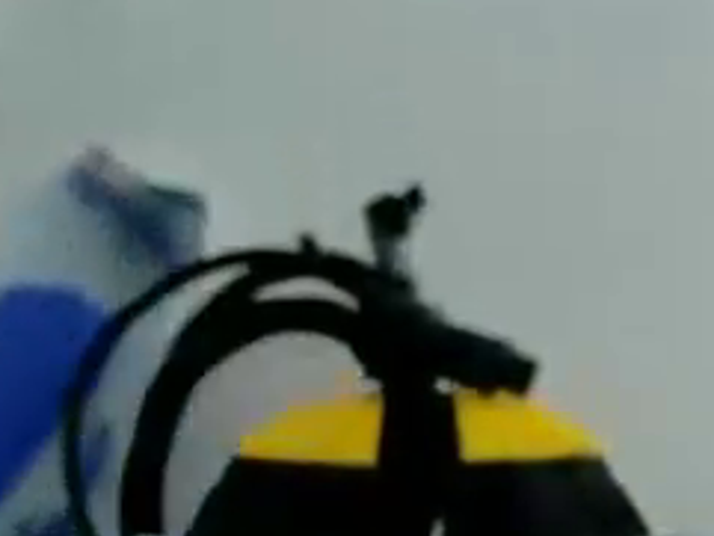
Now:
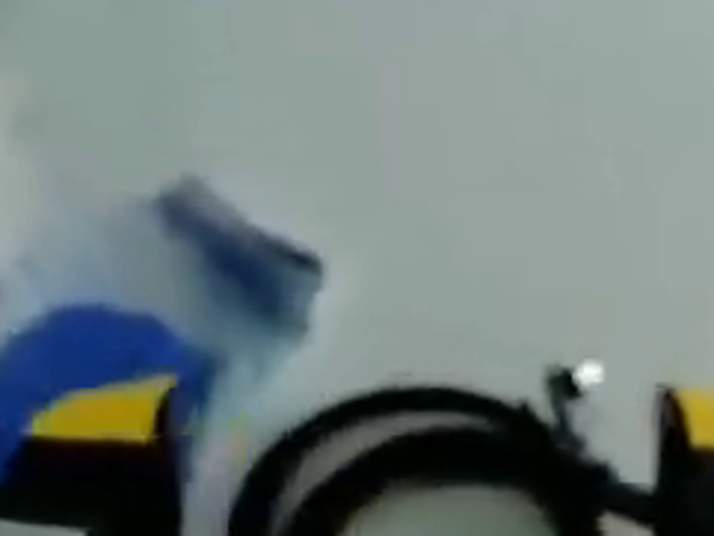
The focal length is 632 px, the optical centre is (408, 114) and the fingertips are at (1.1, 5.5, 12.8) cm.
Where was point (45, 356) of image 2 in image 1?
out of view
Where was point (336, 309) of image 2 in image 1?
[227, 238]
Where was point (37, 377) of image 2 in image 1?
out of view
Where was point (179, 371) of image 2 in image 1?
[93, 328]
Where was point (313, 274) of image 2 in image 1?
[195, 211]
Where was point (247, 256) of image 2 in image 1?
[140, 208]
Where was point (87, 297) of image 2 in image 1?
[13, 282]
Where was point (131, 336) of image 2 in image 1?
[55, 306]
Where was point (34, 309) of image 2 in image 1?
out of view
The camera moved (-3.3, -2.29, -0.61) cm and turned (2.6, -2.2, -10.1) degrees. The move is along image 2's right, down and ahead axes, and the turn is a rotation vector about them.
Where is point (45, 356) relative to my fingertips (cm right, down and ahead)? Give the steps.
In image 1: out of view, so can't triangulate
Depth by eye ≈ 19.8 cm
Right of the camera ≈ -13.7 cm
Down from the camera ≈ 9.2 cm
Offset = (right, down, depth) - fingertips = (-13.7, 9.2, 19.8) - (1.1, 5.5, 12.8) = (-14.8, 3.7, 7.0) cm
Would closing now pinch that exact spot? no
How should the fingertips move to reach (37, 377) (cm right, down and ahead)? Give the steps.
In image 1: out of view, so can't triangulate
Depth by eye ≈ 19.1 cm
Right of the camera ≈ -13.8 cm
Down from the camera ≈ 9.8 cm
Offset = (right, down, depth) - fingertips = (-13.8, 9.8, 19.1) - (1.1, 5.5, 12.8) = (-14.9, 4.3, 6.3) cm
Would closing now pinch that exact spot? no
